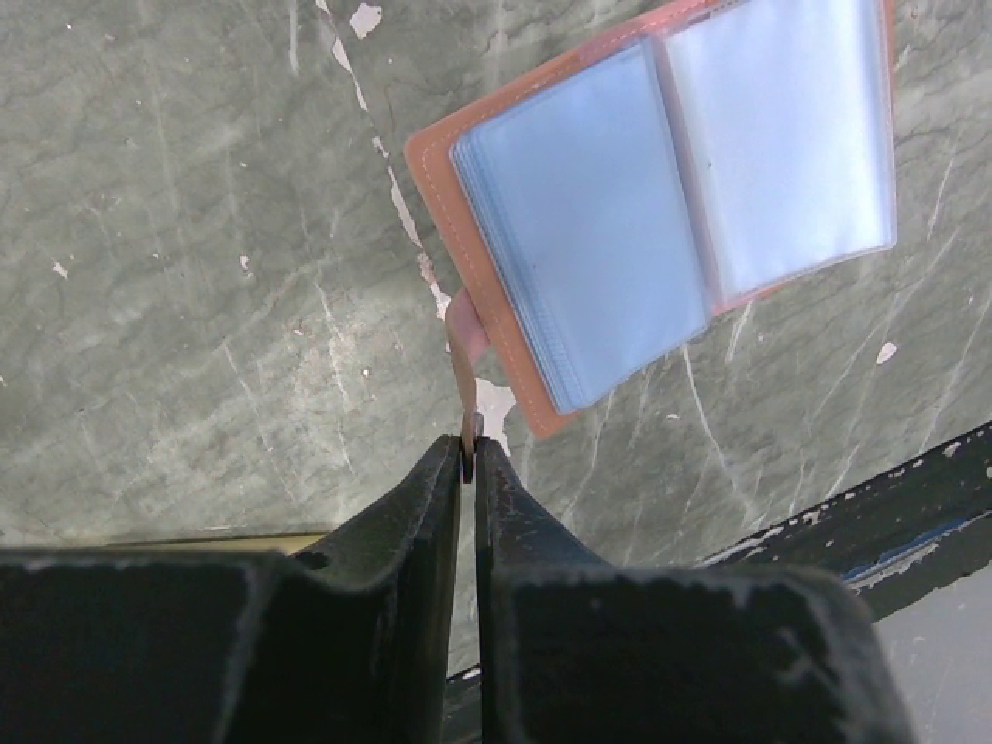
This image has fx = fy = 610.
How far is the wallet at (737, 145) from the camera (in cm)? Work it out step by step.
True size ≈ 14.2 cm
Endpoints: (469, 291), (889, 64)
Size in the image = √((889 - 469)² + (291 - 64)²) = 477 px
Distance = focal length · true size / size in the image = 610 · 14.2 / 477 = 18.2 cm
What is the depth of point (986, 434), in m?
0.308
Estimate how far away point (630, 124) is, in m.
0.172
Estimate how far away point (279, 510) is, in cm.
21.5
